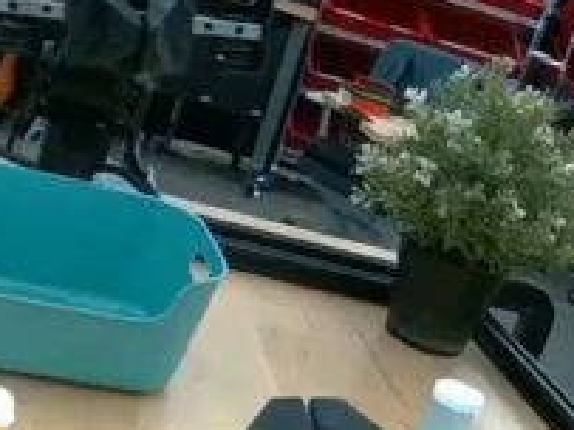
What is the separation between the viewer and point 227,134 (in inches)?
179.45

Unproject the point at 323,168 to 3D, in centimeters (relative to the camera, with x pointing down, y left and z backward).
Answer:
(-18.6, -13.9, -381.2)

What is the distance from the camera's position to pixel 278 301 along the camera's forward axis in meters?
0.73

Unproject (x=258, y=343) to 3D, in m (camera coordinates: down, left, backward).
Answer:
(0.089, 0.021, -0.633)

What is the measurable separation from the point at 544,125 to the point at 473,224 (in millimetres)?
85

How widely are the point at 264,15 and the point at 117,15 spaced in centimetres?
10.9

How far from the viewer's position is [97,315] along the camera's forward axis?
467 millimetres

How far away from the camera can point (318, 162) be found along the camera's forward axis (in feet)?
12.57

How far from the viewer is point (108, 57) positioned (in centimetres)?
54.3

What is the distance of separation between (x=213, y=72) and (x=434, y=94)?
0.581 feet

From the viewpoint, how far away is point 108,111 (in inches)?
28.03

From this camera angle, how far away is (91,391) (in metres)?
0.49

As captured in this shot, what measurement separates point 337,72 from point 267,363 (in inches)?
144.68

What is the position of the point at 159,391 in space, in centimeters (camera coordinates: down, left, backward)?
(10.1, 7.3, -51.5)

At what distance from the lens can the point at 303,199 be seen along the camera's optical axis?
4.28 meters

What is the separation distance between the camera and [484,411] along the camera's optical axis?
644 millimetres

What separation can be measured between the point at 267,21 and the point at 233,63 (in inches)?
1.38

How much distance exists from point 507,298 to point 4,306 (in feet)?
1.59
